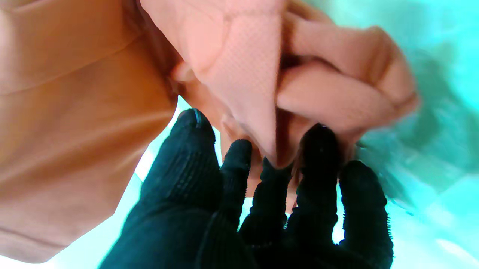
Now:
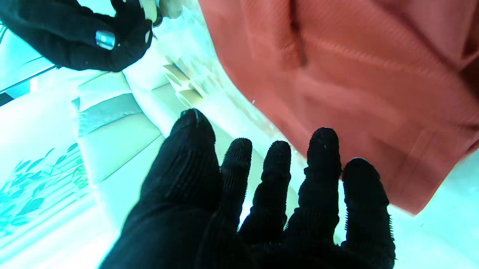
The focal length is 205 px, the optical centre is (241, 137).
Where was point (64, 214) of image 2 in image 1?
out of view
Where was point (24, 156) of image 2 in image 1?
out of view
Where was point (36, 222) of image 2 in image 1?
out of view
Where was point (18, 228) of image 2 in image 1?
out of view
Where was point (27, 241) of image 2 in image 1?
out of view
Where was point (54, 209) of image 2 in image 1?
out of view
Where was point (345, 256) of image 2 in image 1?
on the gripper
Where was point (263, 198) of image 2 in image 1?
on the gripper
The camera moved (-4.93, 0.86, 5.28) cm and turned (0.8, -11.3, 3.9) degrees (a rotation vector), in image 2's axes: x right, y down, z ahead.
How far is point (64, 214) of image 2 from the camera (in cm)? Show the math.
Same point in image 1: out of view, so can't triangulate
Estimated depth ≈ 47.4 cm
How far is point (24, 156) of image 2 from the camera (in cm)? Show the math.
Same point in image 1: out of view, so can't triangulate
Estimated depth ≈ 59.1 cm
